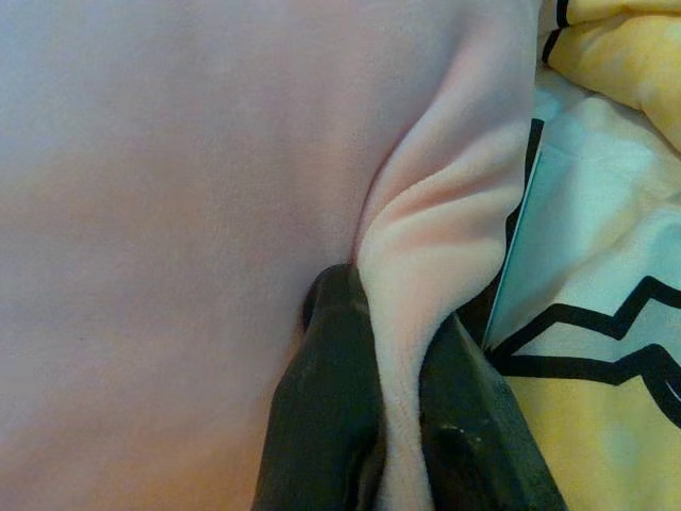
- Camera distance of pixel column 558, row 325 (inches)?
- roughly 4.9 inches
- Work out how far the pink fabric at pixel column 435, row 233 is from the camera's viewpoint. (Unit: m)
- roughly 0.084 meters
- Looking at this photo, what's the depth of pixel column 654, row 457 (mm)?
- roughly 99 millimeters
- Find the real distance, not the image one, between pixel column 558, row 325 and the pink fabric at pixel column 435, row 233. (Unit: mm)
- roughly 64 millimeters
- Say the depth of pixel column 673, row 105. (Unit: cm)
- roughly 18.6 centimeters
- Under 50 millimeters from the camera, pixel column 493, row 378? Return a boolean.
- false
